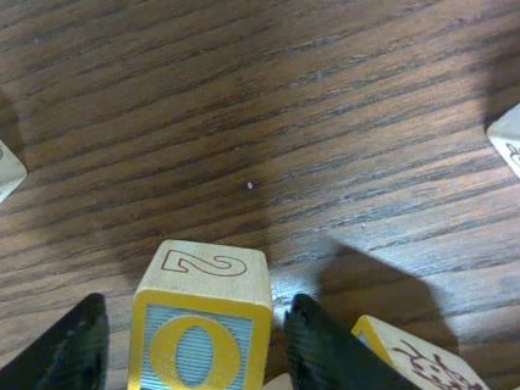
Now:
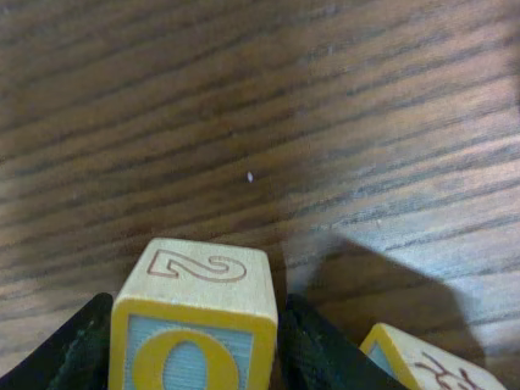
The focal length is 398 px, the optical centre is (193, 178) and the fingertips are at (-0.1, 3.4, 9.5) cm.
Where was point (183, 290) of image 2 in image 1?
[192, 283]
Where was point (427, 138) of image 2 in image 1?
[405, 152]
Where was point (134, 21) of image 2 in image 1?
[149, 50]
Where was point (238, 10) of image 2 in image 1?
[239, 41]
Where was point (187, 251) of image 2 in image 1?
[195, 251]
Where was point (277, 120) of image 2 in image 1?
[274, 136]
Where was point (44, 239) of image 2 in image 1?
[66, 240]
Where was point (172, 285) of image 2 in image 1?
[183, 279]
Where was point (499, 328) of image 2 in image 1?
[470, 319]
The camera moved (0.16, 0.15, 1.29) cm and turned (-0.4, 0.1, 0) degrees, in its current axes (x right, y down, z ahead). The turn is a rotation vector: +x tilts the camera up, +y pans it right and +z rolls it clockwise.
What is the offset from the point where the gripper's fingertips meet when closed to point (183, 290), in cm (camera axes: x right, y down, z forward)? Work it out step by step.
In image 1: (192, 283)
Lens distortion: small
Without the rotation = (192, 283) rotated by (0.4, -0.1, 0) degrees = (191, 280)
Shift in y = 280 - 290 = -10 px
Pixels from centre = 280 - 178 = 102 px
Depth = (focal length * move down - pixels from centre * move ahead) / shift = (398 * 0.15 - 102 * 1.29) / (-10) = (59.7 - 131.58) / (-10) = -71.88 / (-10) = 7.2 cm
Right of the camera = (x - centre x) * depth / focal length = (183 - 193) * 7.2 / 398 = -0.2 cm
Down from the camera = (y - centre y) * depth / focal length = (290 - 178) * 7.2 / 398 = 2.0 cm
From the fingertips = (right, down, depth) - fingertips = (-0.2, 2.0, 7.2) - (-0.1, 3.4, 9.5) = (-0.1, -1.4, -2.3) cm
Is that point where the fingertips would close? no
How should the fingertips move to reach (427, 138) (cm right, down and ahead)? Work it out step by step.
In image 1: (405, 152)
Lens distortion: small
Without the rotation = (405, 152) rotated by (0.4, -0.1, 0) degrees = (404, 149)
Shift in x = 404 - 427 = -23 px
Pixels from centre = 404 - 193 = 211 px
Depth = (focal length * move right - pixels from centre * move ahead) / shift = (398 * 0.16 - 211 * 1.29) / (-23) = (63.68 - 272.19) / (-23) = -208.51 / (-23) = 9.1 cm
Right of the camera = (x - centre x) * depth / focal length = (427 - 193) * 9.1 / 398 = 5.4 cm
Down from the camera = (y - centre y) * depth / focal length = (138 - 178) * 9.1 / 398 = -0.9 cm
From the fingertips = (right, down, depth) - fingertips = (5.4, -0.9, 9.1) - (-0.1, 3.4, 9.5) = (5.5, -4.3, -0.4) cm
Is that point where the fingertips would close? no
